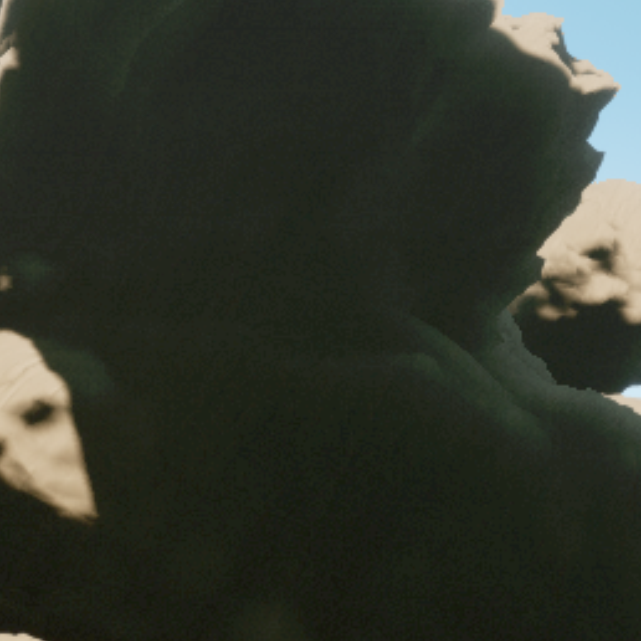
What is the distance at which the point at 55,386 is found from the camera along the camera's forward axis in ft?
107

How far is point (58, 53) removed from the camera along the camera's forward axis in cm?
3784

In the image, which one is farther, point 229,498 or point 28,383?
point 229,498

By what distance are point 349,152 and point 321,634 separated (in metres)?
22.9

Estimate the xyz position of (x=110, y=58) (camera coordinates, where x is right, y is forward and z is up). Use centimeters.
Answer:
(-1059, 3857, 1314)

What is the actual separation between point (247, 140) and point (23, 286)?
13.2m

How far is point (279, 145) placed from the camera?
3963 cm

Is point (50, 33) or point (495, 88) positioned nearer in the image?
point (50, 33)

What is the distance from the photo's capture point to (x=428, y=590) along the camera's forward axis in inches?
1384

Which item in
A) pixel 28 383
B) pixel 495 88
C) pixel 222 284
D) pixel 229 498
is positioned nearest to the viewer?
pixel 28 383

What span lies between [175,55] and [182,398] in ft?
52.6

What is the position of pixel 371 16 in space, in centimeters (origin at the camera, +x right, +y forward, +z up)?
(217, 3931, 1469)

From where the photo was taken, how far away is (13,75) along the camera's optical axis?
124ft

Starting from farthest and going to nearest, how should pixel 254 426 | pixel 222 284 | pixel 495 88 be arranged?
pixel 495 88
pixel 222 284
pixel 254 426

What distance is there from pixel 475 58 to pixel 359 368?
18289 mm

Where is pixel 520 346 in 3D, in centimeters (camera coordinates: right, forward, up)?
(1423, 6203, -187)

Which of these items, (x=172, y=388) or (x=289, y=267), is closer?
(x=172, y=388)

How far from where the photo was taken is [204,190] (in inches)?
1614

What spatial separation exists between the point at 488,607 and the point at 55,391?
20292mm

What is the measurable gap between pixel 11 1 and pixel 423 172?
2370cm

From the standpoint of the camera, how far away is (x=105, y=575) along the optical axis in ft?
102

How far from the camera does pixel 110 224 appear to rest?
42263 mm

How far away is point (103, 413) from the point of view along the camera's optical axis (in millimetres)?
33743
